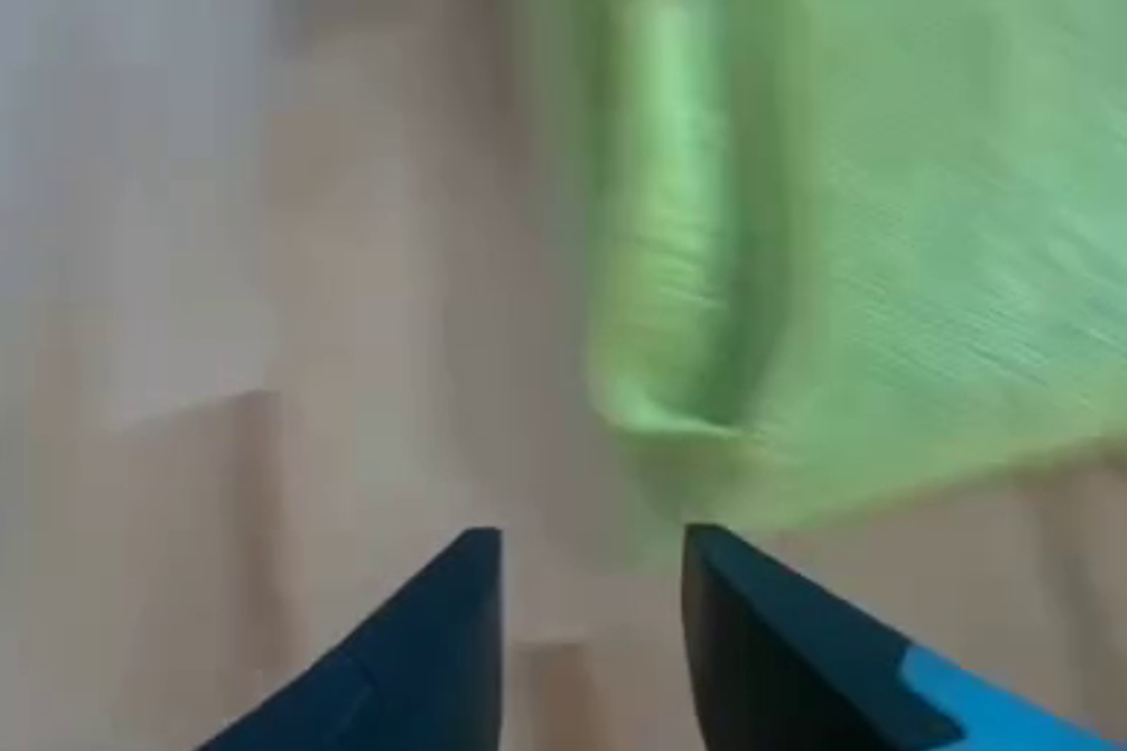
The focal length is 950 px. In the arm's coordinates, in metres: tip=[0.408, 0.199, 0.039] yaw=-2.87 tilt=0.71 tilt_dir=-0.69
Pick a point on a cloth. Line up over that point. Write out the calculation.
Cloth: pixel (991, 123)
Going straight down, the gripper lands at: (698, 578)
Offset right in the image ≈ 0.048 m
Offset up in the image ≈ 0.068 m
Image right, in the arm's axes = (cos(yaw), sin(yaw)) = (cos(-2.87), sin(-2.87)) = (-0.963, -0.268)
Image up, in the arm's axes = (-sin(yaw), cos(yaw)) = (0.268, -0.963)
Move = offset right × image right + offset up × image up = 0.048 × (-0.963, -0.268) + 0.068 × (0.268, -0.963) = (-0.028, -0.078) m
Target = tip + move = (0.408, 0.199) + (-0.028, -0.078) = (0.380, 0.121) m
Length of the move = √((-0.028)² + (-0.078)²) = 0.083 m
Lined up before the move (within 0.02 m)? 0.083 ≥ 0.02, so no
